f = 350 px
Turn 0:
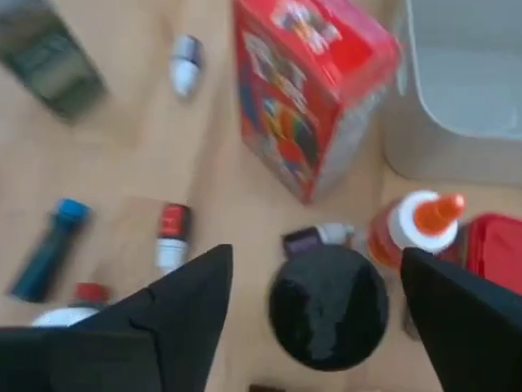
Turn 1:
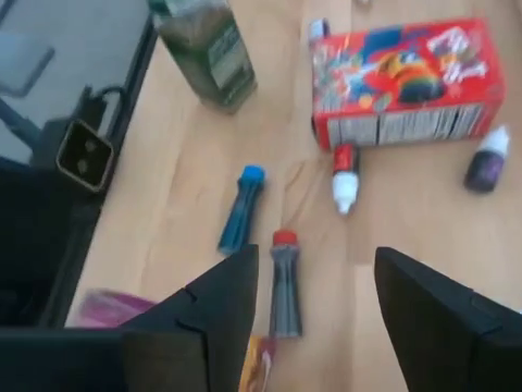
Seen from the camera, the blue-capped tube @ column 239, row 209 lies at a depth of 24.4 cm.
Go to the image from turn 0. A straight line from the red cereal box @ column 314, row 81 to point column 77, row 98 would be 19.2 cm long.
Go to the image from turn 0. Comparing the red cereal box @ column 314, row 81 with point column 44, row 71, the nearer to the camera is the red cereal box @ column 314, row 81.
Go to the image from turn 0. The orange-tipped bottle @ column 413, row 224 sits 15.2 cm from the camera.
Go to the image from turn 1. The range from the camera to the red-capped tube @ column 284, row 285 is 21.4 cm.
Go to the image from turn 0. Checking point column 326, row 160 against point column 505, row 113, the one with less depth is point column 326, row 160.
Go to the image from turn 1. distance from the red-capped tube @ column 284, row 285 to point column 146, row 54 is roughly 28.3 cm
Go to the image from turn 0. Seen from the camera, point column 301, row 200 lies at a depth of 24.7 cm.
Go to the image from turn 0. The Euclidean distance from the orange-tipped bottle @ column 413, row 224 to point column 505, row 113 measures 19.9 cm.
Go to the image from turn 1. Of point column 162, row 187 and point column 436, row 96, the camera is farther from point column 162, row 187.
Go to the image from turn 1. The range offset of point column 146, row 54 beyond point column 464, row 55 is 14.9 cm.
